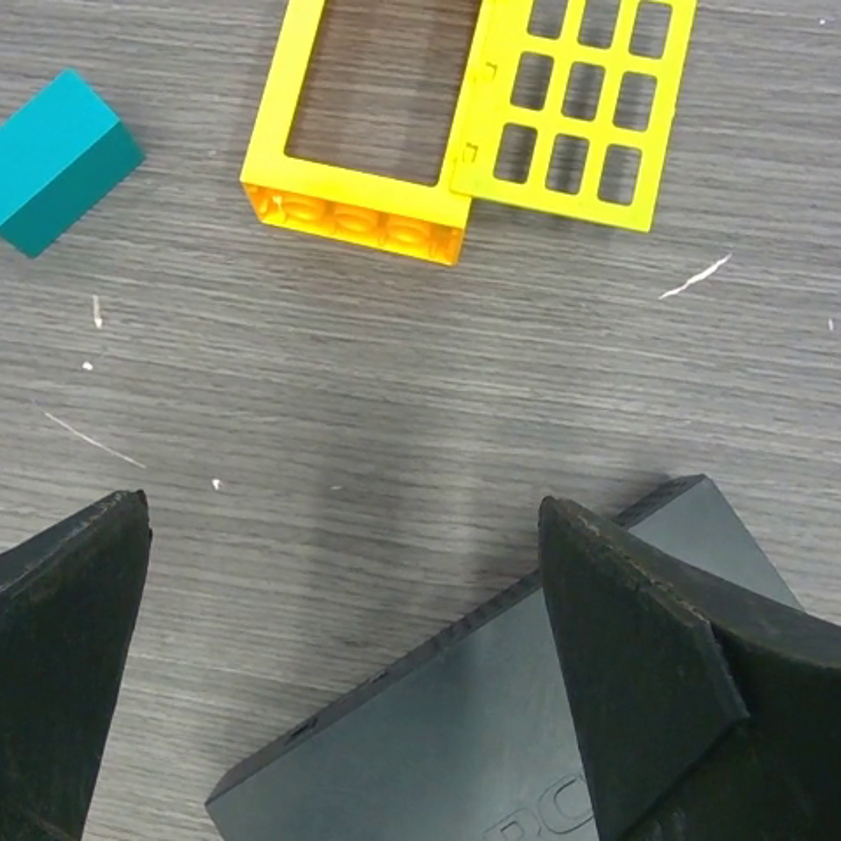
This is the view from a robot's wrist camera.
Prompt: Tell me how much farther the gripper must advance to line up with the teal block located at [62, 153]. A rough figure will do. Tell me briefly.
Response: Something like 0.12 m.

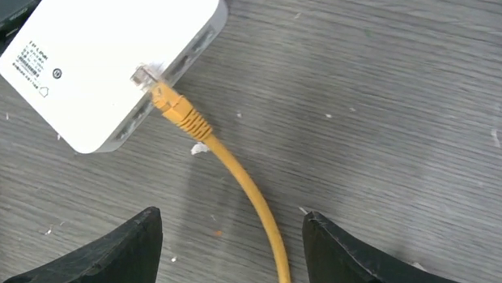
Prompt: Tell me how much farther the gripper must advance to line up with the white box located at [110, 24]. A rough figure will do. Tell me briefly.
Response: Something like 0.08 m.

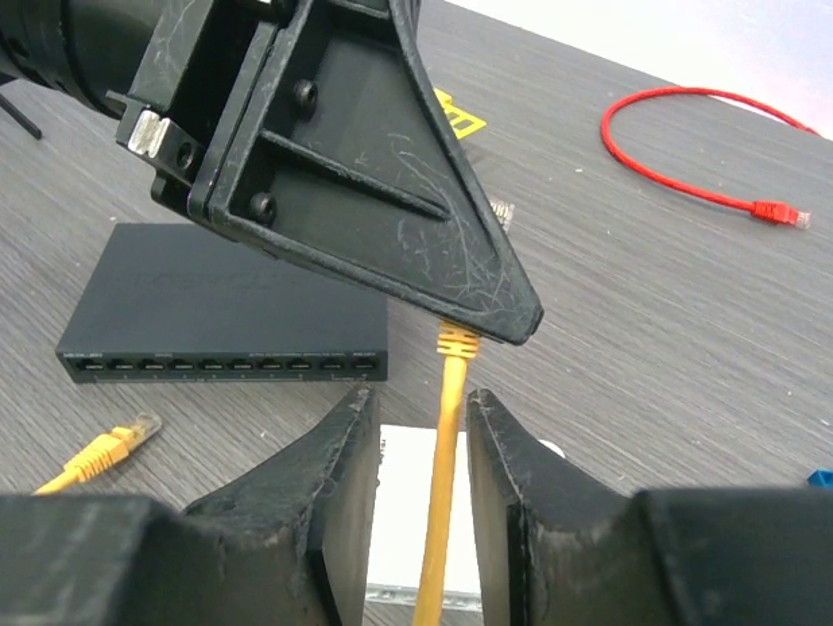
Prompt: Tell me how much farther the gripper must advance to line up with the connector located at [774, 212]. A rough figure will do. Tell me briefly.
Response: Something like 0.25 m.

